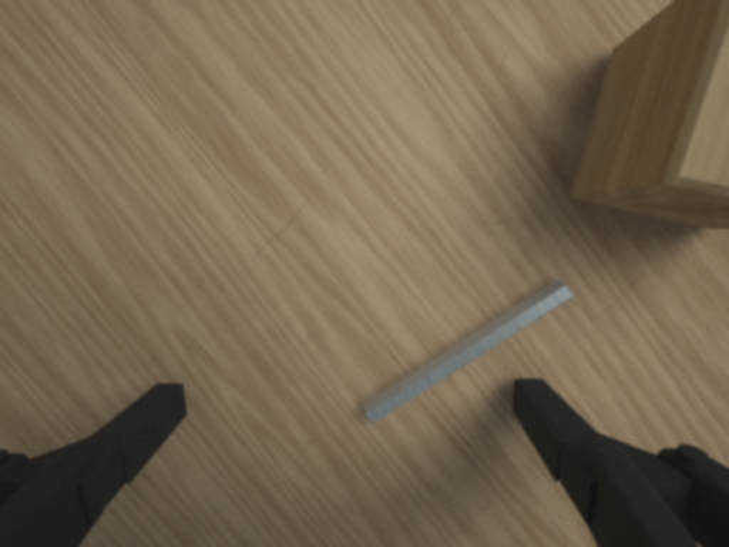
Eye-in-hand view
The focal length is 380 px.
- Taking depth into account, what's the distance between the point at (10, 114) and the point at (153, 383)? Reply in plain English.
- Somewhere around 8.8 cm.
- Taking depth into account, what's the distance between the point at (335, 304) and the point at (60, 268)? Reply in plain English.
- Somewhere around 8.4 cm.
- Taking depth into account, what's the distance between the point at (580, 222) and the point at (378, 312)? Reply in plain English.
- Somewhere around 6.0 cm.
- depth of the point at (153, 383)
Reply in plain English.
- Looks like 11.7 cm.
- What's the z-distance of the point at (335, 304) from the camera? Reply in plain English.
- That's 10.9 cm.
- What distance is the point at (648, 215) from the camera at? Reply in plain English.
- The camera is 10.1 cm from the point at (648, 215).
